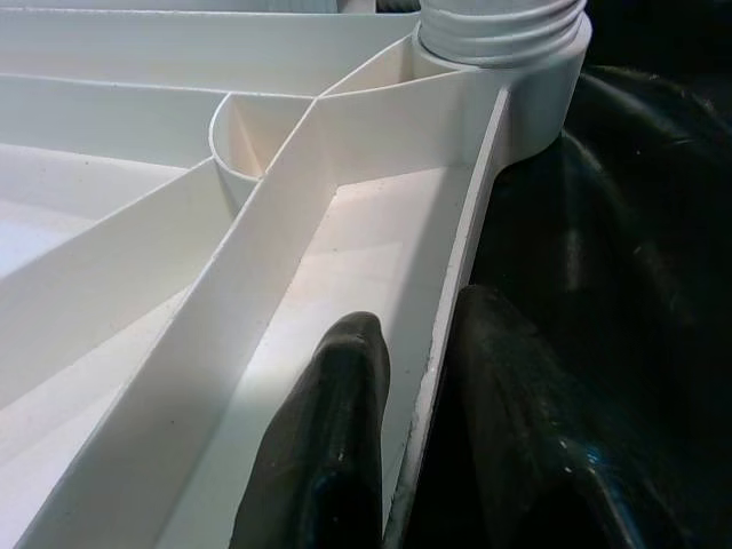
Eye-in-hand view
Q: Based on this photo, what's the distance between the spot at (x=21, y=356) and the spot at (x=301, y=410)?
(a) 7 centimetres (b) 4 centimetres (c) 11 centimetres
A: c
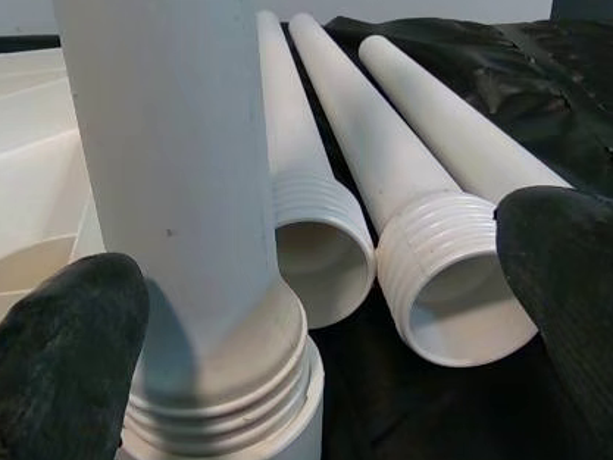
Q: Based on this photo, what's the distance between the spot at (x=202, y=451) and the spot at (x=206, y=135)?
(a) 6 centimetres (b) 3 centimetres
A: a
